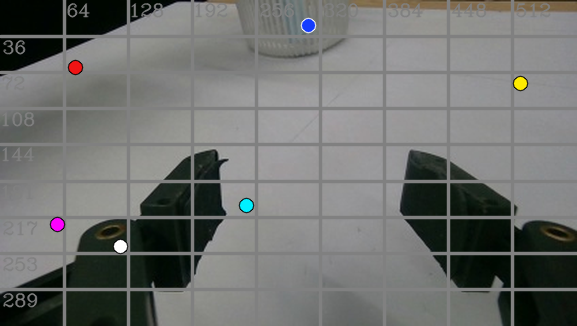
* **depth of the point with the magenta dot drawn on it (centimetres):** 19
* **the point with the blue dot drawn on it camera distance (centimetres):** 29
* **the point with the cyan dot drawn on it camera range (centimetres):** 17
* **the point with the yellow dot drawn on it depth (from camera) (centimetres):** 22
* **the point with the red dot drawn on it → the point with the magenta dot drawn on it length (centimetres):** 33
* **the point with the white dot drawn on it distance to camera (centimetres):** 6
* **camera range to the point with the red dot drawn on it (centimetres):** 42
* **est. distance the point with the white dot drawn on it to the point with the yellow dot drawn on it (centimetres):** 27
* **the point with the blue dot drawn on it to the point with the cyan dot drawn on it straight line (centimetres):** 20
